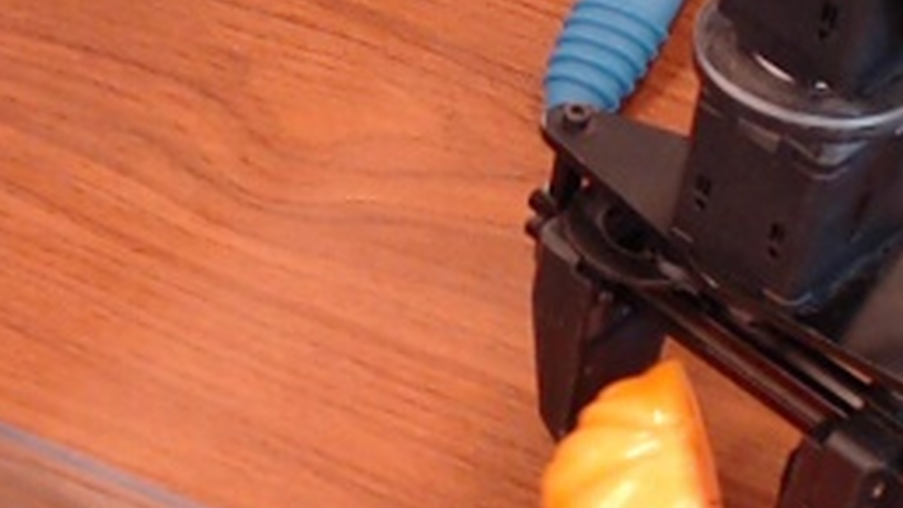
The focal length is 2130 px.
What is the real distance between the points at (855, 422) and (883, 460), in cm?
0.9
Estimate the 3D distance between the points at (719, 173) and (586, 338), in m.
0.06
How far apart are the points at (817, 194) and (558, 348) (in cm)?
8.0
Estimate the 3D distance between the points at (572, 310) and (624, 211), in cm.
2.1
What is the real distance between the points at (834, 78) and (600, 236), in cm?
7.9
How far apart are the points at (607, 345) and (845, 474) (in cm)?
6.8
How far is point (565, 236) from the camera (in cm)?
39.3
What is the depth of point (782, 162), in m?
0.35
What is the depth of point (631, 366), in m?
0.43
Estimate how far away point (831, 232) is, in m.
0.36
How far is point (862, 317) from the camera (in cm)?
36.6
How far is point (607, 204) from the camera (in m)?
0.40
